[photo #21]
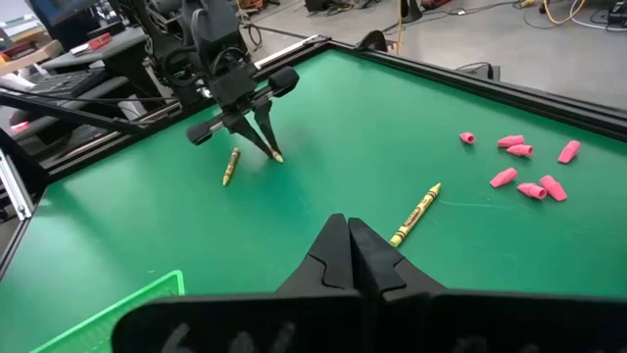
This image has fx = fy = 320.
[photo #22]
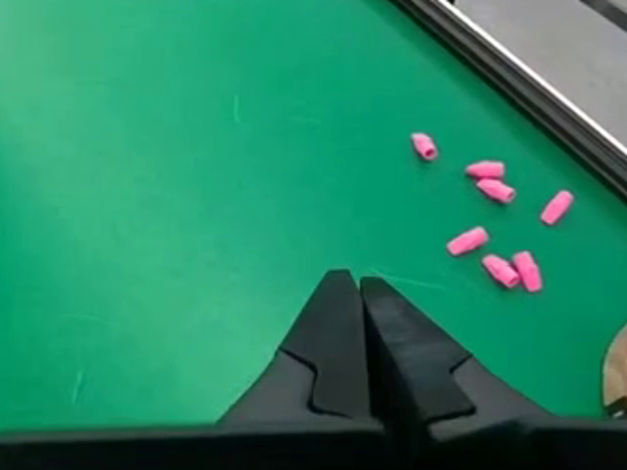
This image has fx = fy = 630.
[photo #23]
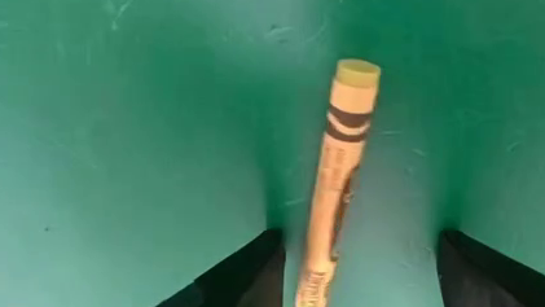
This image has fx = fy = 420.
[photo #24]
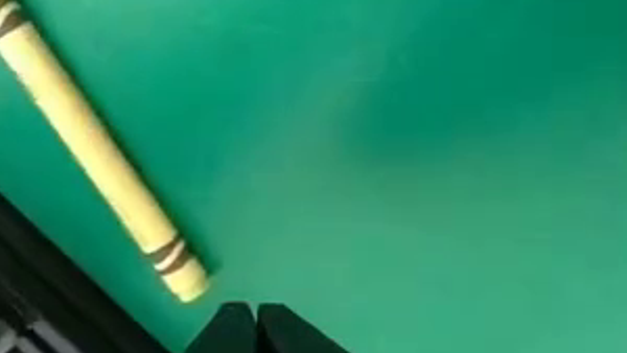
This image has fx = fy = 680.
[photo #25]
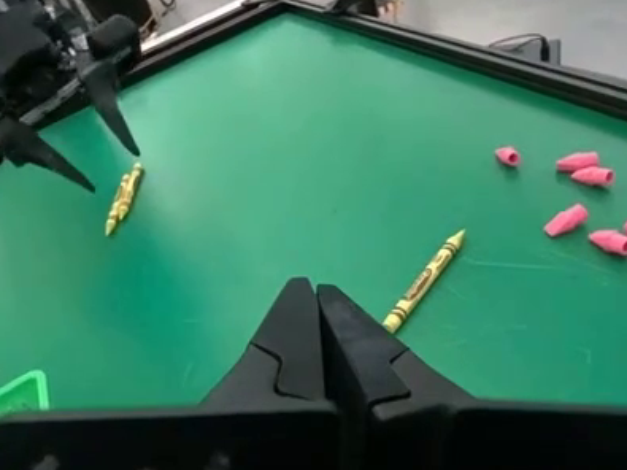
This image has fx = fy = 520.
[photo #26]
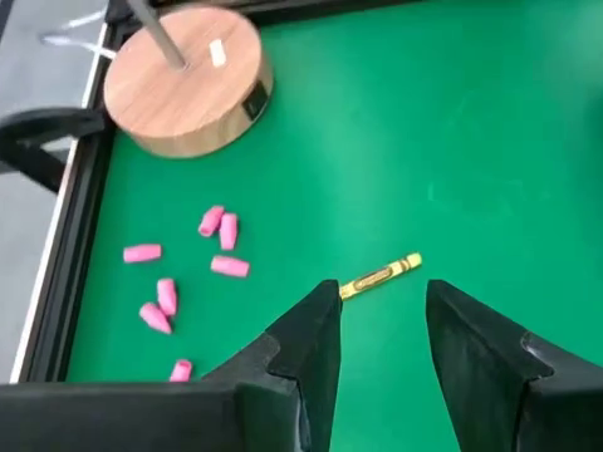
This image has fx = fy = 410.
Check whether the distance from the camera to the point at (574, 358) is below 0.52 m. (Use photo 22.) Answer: yes
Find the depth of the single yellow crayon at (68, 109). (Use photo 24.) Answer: 0.148 m
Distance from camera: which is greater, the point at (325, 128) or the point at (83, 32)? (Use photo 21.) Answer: the point at (83, 32)
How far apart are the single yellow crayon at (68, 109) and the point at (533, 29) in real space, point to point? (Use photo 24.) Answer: 0.096 m
